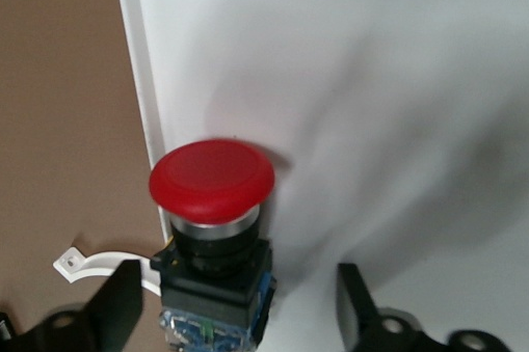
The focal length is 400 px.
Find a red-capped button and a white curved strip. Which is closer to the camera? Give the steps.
Red-capped button: at (208, 182), depth ≈ 16.6 cm
White curved strip: at (74, 265), depth ≈ 38.9 cm
Comparison: 16.6 < 38.9
Closer: red-capped button
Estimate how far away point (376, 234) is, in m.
0.217
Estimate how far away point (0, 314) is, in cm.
47.2
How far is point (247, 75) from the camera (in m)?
0.201
